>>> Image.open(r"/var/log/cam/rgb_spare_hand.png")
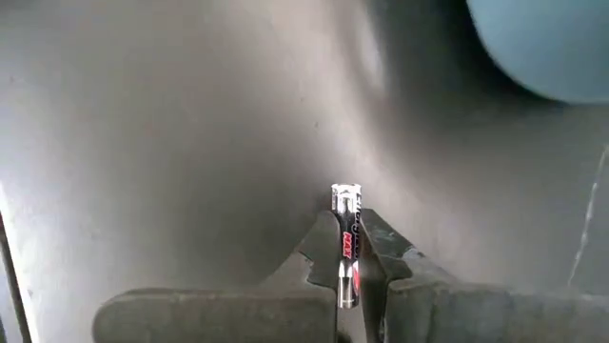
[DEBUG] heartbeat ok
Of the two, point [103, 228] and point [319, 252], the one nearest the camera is point [319, 252].
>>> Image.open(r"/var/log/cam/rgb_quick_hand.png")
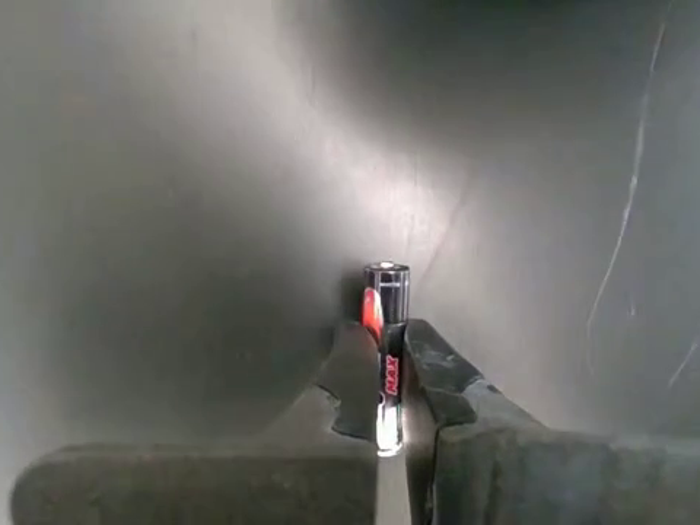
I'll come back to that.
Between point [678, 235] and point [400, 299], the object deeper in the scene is point [678, 235].
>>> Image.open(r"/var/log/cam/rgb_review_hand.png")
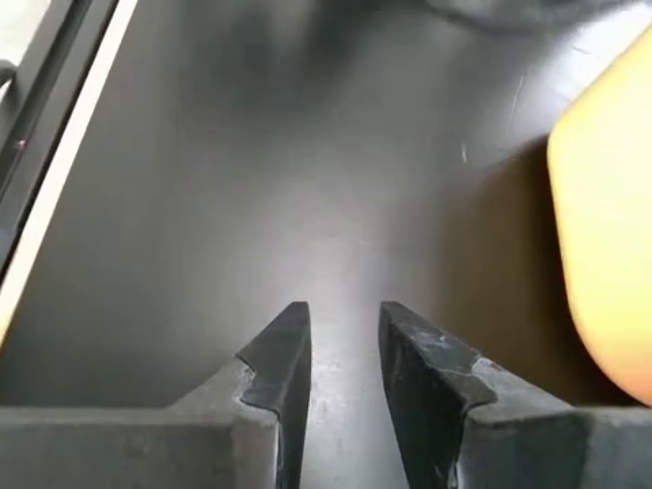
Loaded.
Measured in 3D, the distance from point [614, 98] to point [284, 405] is 202 millimeters.
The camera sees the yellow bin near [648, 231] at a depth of 168 millimeters.
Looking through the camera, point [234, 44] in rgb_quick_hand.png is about 117 millimeters away.
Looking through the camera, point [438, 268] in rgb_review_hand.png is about 190 millimeters away.
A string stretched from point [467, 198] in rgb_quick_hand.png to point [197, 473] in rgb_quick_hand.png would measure 110 millimeters.
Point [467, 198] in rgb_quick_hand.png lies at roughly 129 millimeters from the camera.
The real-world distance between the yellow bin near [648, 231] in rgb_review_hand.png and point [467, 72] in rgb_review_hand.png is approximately 128 millimeters.
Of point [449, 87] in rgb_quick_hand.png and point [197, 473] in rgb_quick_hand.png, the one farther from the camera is point [449, 87] in rgb_quick_hand.png.
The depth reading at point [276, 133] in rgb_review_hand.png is 188 millimeters.
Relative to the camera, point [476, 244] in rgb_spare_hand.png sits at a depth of 130 millimeters.
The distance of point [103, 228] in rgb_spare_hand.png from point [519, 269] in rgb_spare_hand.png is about 178 millimeters.
